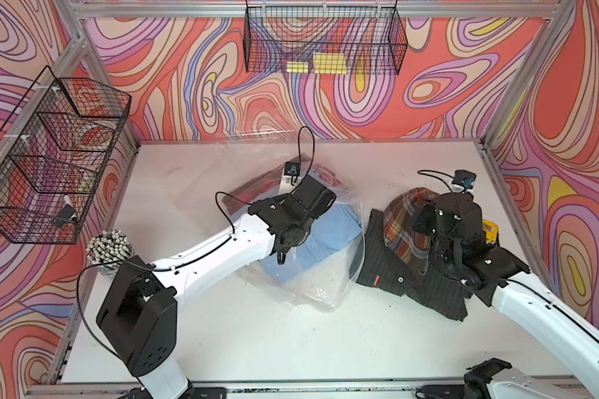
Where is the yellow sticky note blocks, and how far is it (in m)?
(323, 64), 0.847 m
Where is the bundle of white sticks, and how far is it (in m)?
(106, 247), 0.774 m
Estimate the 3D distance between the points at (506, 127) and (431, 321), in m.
0.69
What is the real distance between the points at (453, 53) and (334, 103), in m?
0.36
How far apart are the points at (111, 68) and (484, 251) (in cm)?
103.0
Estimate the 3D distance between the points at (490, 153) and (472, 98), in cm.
22.7
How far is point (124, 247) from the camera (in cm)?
78.1
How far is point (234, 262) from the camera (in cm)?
52.5
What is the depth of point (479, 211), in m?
0.59
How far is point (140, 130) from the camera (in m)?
1.23
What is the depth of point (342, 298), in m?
0.89
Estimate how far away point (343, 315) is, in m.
0.88
